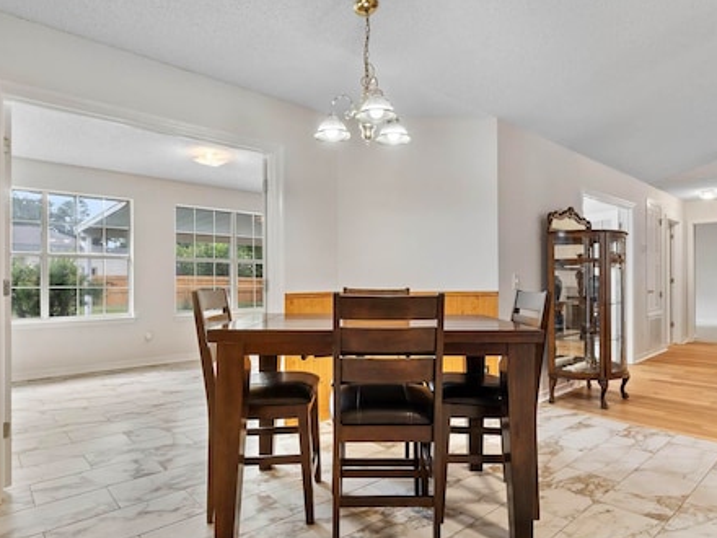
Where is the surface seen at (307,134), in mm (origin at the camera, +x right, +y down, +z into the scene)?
(-397, -1051, 3696)

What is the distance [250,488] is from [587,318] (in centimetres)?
324

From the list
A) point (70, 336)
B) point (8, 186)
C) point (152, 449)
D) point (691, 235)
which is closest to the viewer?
point (8, 186)

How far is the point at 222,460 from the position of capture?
1.82m

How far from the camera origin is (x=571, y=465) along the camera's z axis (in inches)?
102

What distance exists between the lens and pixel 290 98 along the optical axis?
350cm

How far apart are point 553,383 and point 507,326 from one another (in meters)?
2.39

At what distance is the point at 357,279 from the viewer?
3.85 meters

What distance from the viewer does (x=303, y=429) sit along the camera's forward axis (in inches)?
77.3

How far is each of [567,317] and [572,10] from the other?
265 centimetres

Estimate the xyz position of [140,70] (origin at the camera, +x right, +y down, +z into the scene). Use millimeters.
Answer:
(-1299, -1184, 2853)

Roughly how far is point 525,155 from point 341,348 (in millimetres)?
3143

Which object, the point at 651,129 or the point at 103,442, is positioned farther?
the point at 651,129

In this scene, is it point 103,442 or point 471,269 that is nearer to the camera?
point 103,442

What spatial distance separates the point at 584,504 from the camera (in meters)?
2.13

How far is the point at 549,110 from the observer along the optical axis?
3.70 m

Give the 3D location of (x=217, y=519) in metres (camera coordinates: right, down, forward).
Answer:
(-0.54, 0.96, 1.78)

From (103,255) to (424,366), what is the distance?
17.1 feet

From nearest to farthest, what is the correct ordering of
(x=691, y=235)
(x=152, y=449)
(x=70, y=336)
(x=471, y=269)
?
(x=152, y=449)
(x=471, y=269)
(x=70, y=336)
(x=691, y=235)

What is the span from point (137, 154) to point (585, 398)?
5.02m

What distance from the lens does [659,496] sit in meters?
2.19

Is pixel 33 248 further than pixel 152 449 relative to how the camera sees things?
Yes

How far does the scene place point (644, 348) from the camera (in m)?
5.82
